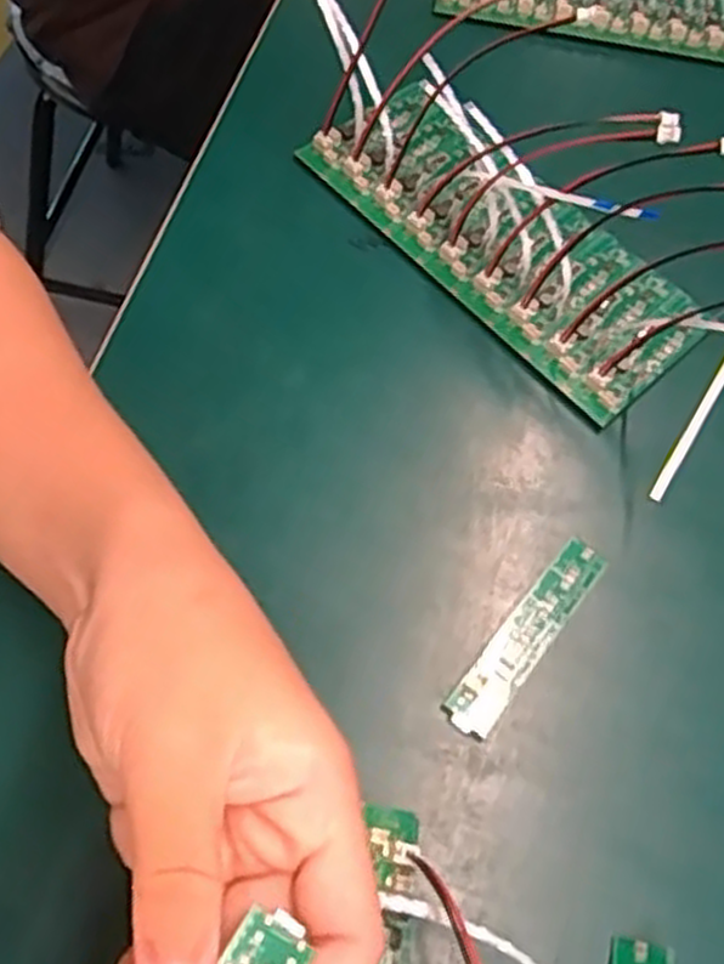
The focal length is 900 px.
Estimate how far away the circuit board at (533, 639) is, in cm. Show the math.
Endpoints: (584, 545), (457, 729)
Actual size ≈ 8.1 cm
Size in the image = √((584 − 457)² + (729 − 545)²) = 224 px
Distance from the camera = focal length × actual size / size in the image = 900 × 8.1 / 224 = 32.5 cm
